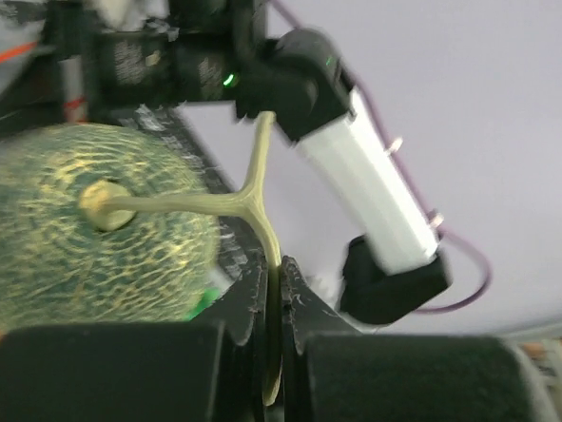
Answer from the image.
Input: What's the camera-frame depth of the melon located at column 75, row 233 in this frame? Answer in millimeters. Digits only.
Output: 145
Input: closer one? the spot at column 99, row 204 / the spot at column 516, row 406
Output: spot at column 516, row 406
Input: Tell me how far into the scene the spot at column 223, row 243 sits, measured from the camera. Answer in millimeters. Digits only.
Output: 713
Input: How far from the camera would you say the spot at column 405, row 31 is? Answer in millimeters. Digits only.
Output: 587
